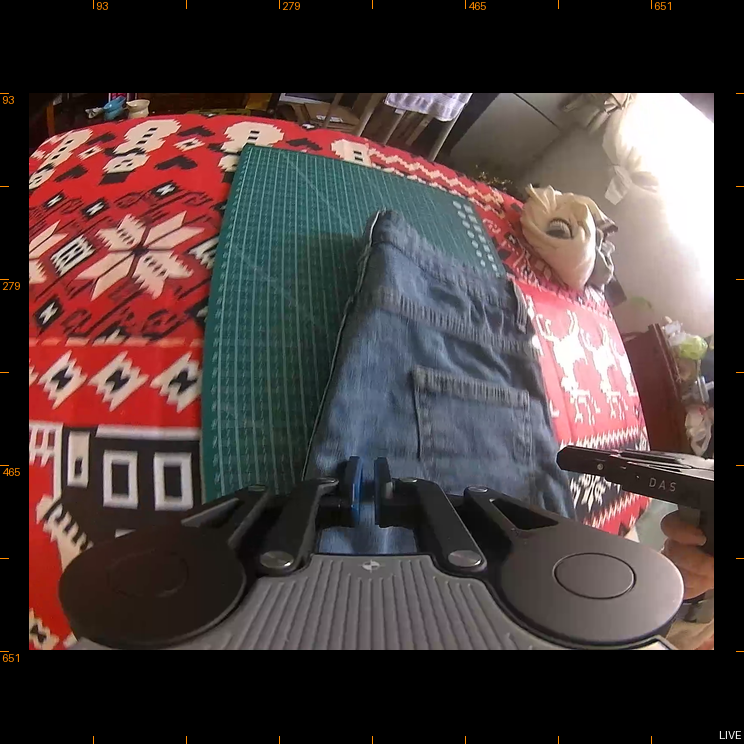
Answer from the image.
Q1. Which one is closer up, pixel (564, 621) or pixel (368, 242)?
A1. pixel (564, 621)

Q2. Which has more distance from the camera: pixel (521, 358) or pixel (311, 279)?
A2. pixel (521, 358)

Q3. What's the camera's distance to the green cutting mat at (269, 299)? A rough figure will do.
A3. 20 cm

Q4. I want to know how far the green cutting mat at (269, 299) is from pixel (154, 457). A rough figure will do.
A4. 12 cm

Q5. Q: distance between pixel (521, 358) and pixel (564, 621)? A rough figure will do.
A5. 25 cm

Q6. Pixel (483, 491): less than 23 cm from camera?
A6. yes

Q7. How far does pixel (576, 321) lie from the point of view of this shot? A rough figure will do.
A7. 38 cm

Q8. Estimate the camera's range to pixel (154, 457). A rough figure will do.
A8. 14 cm

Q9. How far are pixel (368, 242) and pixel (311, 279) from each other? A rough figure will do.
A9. 5 cm

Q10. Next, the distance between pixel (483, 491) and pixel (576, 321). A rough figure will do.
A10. 41 cm

